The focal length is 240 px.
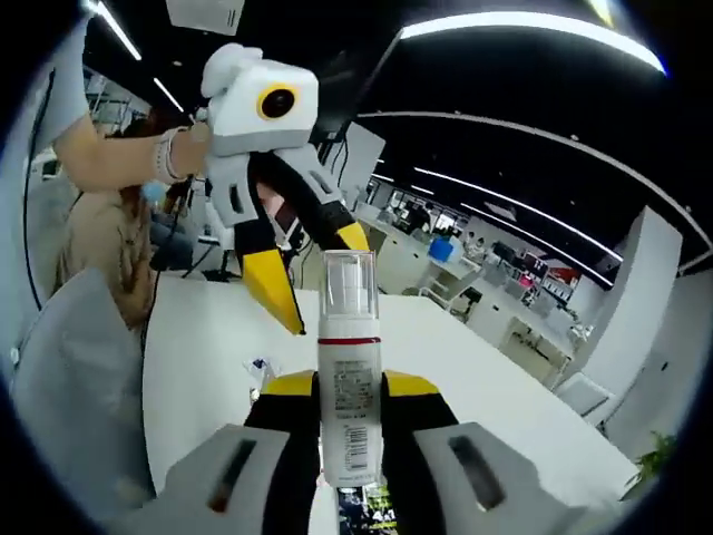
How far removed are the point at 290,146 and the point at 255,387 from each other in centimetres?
36.5

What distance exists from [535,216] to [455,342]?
5.19 m

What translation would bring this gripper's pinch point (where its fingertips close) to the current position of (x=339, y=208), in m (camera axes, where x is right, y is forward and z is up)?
(-0.022, 0.033, 0.096)

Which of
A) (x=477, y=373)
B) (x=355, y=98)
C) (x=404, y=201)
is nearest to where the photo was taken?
(x=355, y=98)

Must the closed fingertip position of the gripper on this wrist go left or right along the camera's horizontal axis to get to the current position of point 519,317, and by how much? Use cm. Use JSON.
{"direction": "right", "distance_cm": 156.4}

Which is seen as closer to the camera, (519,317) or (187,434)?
(187,434)

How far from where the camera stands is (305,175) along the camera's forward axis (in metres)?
0.16

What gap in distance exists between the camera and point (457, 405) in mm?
462

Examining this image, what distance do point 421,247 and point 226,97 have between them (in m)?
3.29

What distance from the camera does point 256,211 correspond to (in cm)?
13.1

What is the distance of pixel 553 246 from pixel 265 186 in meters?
5.84

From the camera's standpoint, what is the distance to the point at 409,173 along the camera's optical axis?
17.132ft

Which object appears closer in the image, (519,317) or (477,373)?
(477,373)

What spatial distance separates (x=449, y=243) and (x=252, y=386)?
2901 mm

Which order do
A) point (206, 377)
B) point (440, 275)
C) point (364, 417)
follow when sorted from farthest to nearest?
point (440, 275) → point (206, 377) → point (364, 417)

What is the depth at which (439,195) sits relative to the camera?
5.27 metres

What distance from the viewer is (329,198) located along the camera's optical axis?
6.33 inches

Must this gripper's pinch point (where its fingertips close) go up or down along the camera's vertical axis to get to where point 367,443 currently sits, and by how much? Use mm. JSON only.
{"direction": "down", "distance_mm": 26}

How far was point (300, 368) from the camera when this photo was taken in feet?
1.40

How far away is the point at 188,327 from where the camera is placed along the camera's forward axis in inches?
14.92

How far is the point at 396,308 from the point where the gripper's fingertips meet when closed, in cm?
79.6

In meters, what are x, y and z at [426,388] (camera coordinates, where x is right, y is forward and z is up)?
(0.029, 0.082, -0.048)

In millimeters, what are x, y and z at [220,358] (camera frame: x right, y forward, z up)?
(-244, 356, -165)

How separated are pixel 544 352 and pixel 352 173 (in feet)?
16.18

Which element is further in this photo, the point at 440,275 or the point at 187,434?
the point at 440,275

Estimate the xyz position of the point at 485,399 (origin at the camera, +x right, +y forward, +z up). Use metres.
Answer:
(0.366, 0.506, -0.369)

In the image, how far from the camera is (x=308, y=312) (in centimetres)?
63.7
